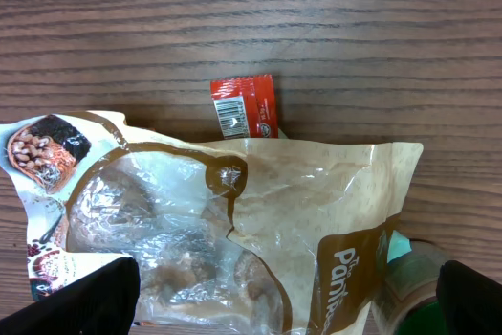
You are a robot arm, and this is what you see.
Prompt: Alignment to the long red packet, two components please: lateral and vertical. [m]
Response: Left by 0.026 m, up by 0.034 m

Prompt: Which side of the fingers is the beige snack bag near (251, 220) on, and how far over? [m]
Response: Left by 0.020 m

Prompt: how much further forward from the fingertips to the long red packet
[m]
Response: 0.094 m

